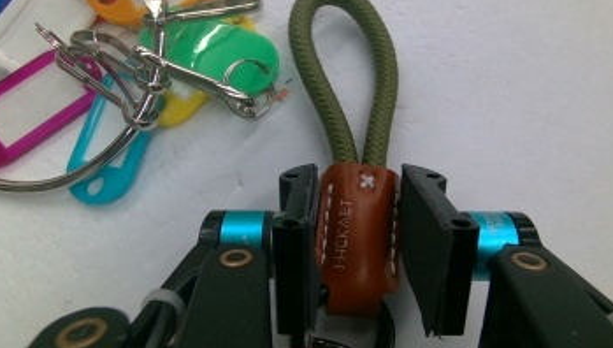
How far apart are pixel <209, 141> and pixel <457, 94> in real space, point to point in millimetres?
82
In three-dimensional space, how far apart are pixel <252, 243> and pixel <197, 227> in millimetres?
39
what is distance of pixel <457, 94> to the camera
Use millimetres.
125
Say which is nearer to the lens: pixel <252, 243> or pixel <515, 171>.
pixel <252, 243>
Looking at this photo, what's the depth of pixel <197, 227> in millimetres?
113
